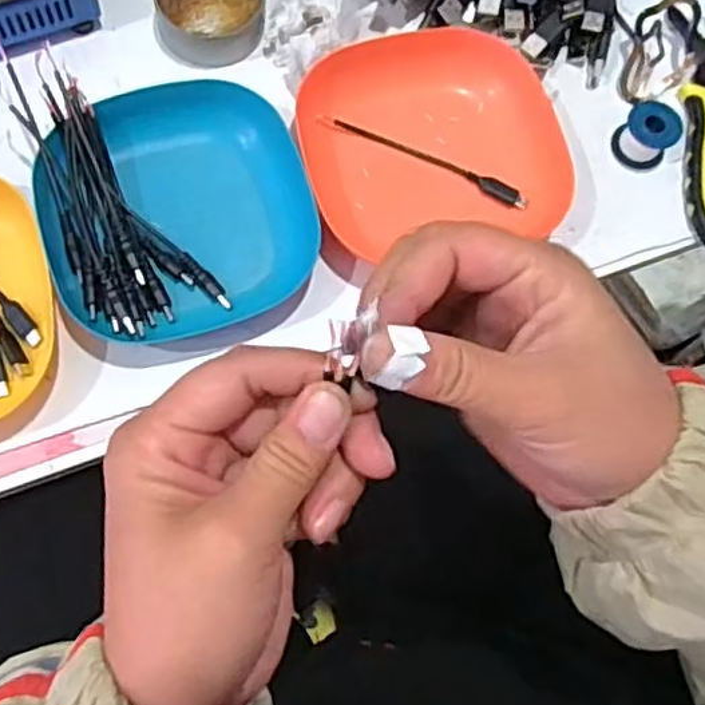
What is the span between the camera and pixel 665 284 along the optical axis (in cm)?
102.3

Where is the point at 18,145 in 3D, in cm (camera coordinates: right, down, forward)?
(-18.9, -11.8, 43.8)

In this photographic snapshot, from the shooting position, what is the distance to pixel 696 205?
46.5 centimetres

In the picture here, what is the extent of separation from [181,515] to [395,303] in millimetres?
91

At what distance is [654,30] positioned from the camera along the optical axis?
504 millimetres

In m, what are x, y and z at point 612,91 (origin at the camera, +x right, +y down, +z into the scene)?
(0.152, -0.157, 0.488)

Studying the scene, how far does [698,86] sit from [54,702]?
0.462 m

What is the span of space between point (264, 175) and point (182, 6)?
12.8cm

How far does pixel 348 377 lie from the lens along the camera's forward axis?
256 mm

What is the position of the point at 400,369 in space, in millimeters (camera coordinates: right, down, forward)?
(14, 4, 250)

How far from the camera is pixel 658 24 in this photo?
0.505m

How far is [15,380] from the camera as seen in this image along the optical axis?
0.397m

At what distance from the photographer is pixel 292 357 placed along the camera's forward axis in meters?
0.261

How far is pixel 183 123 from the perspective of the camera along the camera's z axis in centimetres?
43.3

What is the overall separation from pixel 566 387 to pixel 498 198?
223mm

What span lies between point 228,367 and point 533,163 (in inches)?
10.46

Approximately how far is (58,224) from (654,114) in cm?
33.1

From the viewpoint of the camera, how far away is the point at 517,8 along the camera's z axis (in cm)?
47.1
